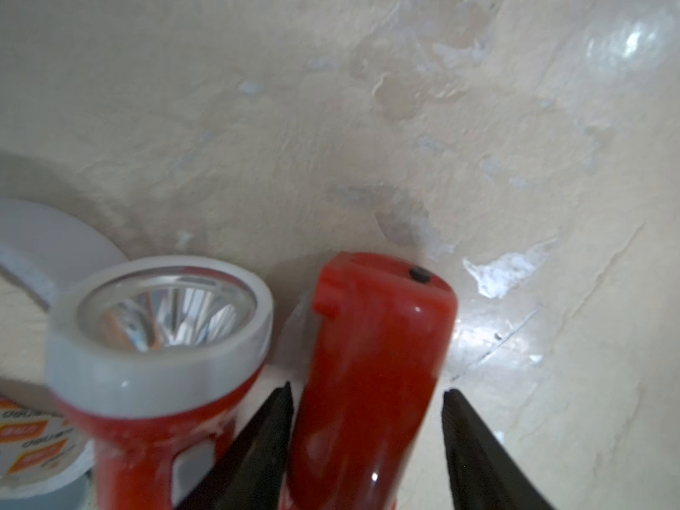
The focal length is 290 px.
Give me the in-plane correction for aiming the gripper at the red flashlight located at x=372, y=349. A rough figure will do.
0 mm to the right / 39 mm up.

